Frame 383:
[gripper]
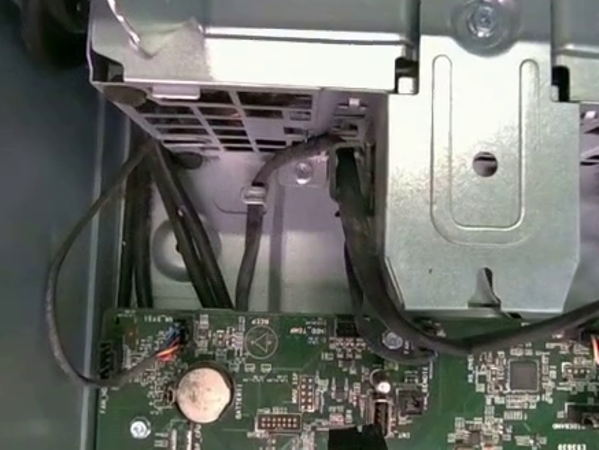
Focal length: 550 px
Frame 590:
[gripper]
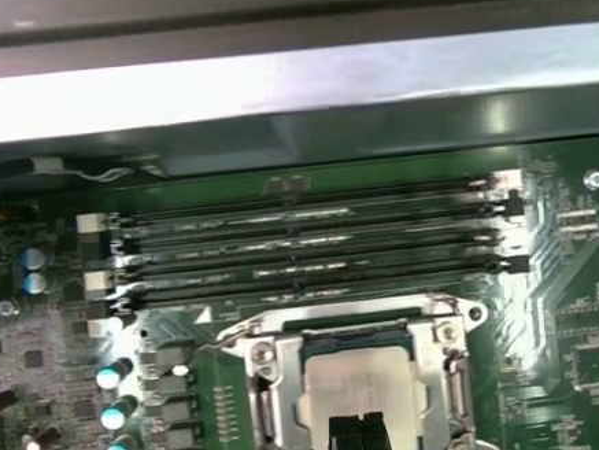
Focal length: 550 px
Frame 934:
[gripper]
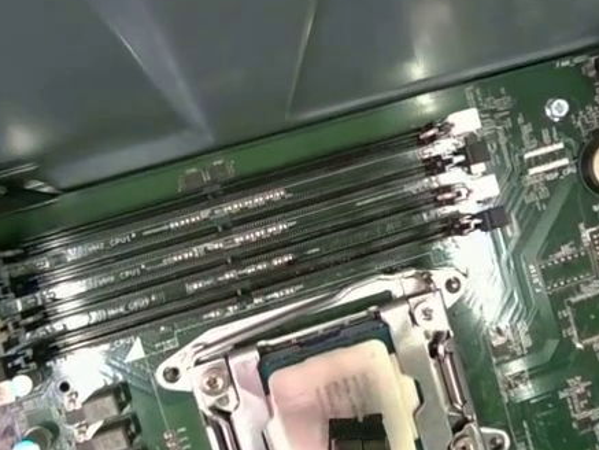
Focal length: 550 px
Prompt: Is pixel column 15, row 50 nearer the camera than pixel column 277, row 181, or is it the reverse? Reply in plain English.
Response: Comparing pixel column 15, row 50 with pixel column 277, row 181, the nearer to the camera is pixel column 15, row 50.

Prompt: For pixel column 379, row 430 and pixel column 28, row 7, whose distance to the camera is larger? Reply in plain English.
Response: Comparing how far pixel column 379, row 430 and pixel column 28, row 7 are from the camera, the farther is pixel column 379, row 430.

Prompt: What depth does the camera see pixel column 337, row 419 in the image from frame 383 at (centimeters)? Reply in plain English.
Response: Measured from the camera, pixel column 337, row 419 in the image from frame 383 is 20.7 cm away.

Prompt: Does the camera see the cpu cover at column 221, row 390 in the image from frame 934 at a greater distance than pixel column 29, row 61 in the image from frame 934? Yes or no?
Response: yes

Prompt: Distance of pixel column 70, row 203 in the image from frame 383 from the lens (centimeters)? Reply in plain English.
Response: By my estimate, pixel column 70, row 203 in the image from frame 383 is 18.3 cm from the camera.

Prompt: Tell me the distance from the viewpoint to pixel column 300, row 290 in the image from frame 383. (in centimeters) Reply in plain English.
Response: The scene depth at pixel column 300, row 290 in the image from frame 383 is 22.4 cm.

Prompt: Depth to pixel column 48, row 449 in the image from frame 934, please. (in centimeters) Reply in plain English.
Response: Pixel column 48, row 449 in the image from frame 934 is at a depth of 16.8 cm.

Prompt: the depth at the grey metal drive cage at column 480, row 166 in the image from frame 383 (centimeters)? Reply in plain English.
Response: From the lens, the grey metal drive cage at column 480, row 166 in the image from frame 383 is about 13.2 cm away.

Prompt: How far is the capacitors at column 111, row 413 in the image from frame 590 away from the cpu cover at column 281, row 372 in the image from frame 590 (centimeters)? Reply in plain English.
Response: The capacitors at column 111, row 413 in the image from frame 590 and the cpu cover at column 281, row 372 in the image from frame 590 are 6.4 cm apart.

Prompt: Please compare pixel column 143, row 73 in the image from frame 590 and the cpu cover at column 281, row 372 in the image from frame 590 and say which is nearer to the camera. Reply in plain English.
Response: Of the two, pixel column 143, row 73 in the image from frame 590 and the cpu cover at column 281, row 372 in the image from frame 590, the one nearest the camera is pixel column 143, row 73 in the image from frame 590.

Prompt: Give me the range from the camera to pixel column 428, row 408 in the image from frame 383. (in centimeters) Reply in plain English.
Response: Relative to the camera, pixel column 428, row 408 in the image from frame 383 sits at a depth of 20.7 cm.

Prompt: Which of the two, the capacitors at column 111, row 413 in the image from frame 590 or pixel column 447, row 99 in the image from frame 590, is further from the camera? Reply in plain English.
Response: Of the pair the capacitors at column 111, row 413 in the image from frame 590 and pixel column 447, row 99 in the image from frame 590, the one farther out is the capacitors at column 111, row 413 in the image from frame 590.

